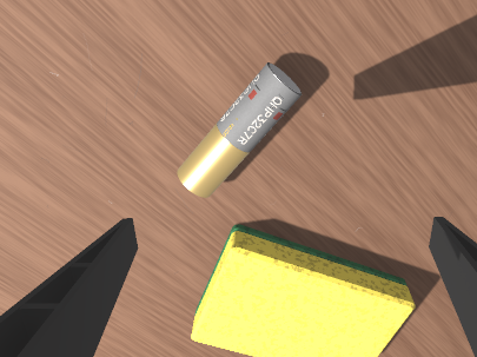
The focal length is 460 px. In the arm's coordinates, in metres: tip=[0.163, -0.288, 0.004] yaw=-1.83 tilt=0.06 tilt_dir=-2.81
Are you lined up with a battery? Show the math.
Battery: at (238, 131)
Going straight down, the gripper lands at: (276, 122)
Gap right in the image ≈ -0.018 m
Gap up in the image ≈ 0.003 m
Image right, in the arm's axes = (cos(yaw), sin(yaw)) = (cos(-1.83), sin(-1.83)) = (-0.256, -0.967)
Image up, in the arm's axes = (-sin(yaw), cos(yaw)) = (0.967, -0.256)
Move = gap right × image right + gap up × image up = -0.018 × (-0.256, -0.967) + 0.003 × (0.967, -0.256) = (0.008, 0.017) m
New position = tip + move = (0.163, -0.288) + (0.008, 0.017) = (0.171, -0.271) m
Distance to move = √(0.008² + 0.017²) = 0.019 m
Lined up (within 0.02 m)? 0.019 < 0.02, so yes
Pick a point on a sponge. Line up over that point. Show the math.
Sponge: at (299, 305)
Going straight down, the gripper lands at: (276, 122)
Gap right in the image ≈ 0.012 m
Gap up in the image ≈ -0.100 m
Image right, in the arm's axes = (cos(yaw), sin(yaw)) = (cos(-1.83), sin(-1.83)) = (-0.256, -0.967)
Image up, in the arm's axes = (-sin(yaw), cos(yaw)) = (0.967, -0.256)
Move = gap right × image right + gap up × image up = 0.012 × (-0.256, -0.967) + (-0.100) × (0.967, -0.256) = (-0.100, 0.014) m
New position = tip + move = (0.163, -0.288) + (-0.100, 0.014) = (0.063, -0.274) m
Distance to move = √((-0.100)² + 0.014²) = 0.101 m
Lined up to begin with (within 0.02 m)? 0.101 ≥ 0.02, so no
